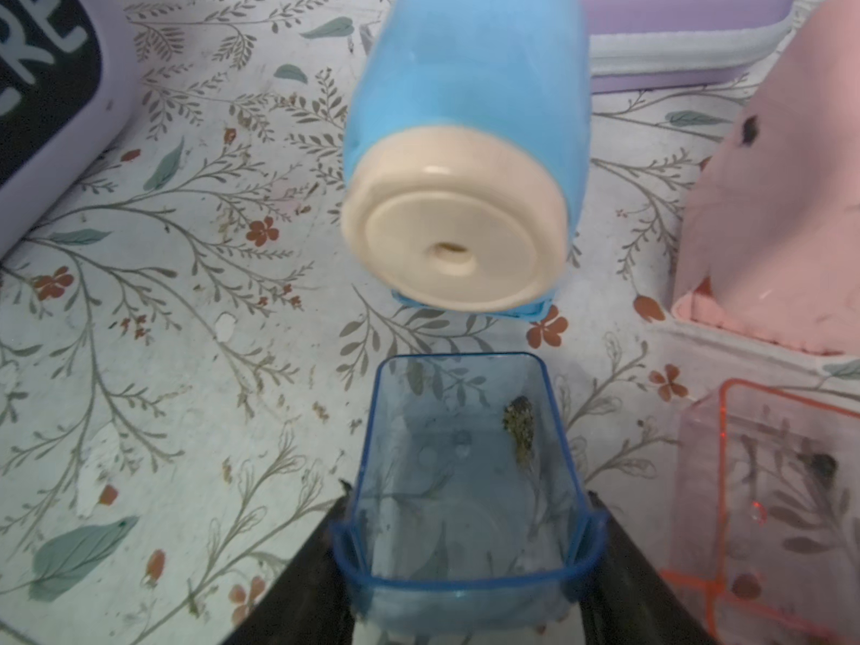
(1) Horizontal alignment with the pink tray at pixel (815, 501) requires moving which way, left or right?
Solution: right
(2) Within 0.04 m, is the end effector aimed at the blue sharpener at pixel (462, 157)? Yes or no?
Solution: no
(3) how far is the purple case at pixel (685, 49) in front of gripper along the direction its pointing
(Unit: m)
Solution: 0.129 m
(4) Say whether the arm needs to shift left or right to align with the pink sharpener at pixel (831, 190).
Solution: right
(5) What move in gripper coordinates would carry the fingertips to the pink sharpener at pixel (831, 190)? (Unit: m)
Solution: right by 0.068 m, up by 0.076 m and forward by 0.009 m
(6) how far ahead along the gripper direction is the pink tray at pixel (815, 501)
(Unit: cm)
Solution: 1.4 cm
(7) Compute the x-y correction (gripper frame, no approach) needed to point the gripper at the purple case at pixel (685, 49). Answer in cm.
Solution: right by 9.4 cm and up by 11.3 cm
